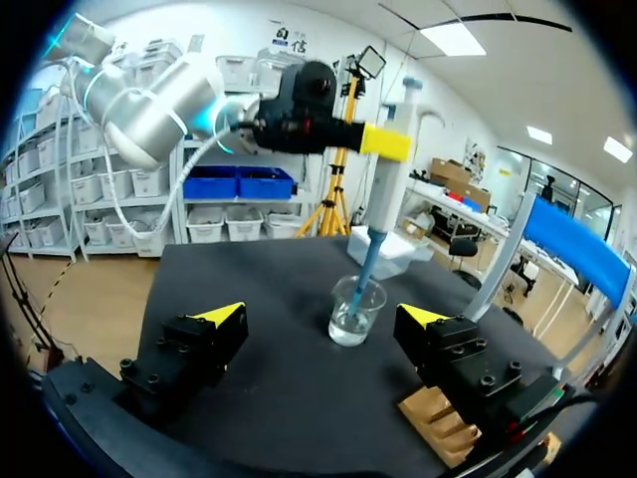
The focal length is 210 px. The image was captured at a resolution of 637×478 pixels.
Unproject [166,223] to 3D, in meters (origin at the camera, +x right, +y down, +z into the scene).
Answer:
(-1.237, -0.070, 1.328)

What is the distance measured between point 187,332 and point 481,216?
2076mm

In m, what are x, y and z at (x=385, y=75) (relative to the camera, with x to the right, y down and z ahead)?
(0.786, -1.969, 2.001)

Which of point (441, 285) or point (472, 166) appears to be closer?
point (441, 285)

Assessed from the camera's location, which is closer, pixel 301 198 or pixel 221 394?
pixel 221 394

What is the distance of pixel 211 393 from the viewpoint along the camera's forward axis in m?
0.157

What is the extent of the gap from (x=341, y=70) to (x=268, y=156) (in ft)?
3.615

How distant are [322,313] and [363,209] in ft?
7.972

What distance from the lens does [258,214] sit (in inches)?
69.79

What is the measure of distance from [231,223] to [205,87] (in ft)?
4.759

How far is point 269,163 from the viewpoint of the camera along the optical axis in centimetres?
200.4

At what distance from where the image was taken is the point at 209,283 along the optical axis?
1.074 feet

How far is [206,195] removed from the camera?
1.350 metres

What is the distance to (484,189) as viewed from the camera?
420.2cm

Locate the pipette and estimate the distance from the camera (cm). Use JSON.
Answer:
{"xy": [390, 169], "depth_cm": 16.7}

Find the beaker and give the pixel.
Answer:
[358,314]

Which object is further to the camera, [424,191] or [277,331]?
[424,191]

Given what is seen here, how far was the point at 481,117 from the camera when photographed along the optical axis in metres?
3.104

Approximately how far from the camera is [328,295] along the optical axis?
361 mm
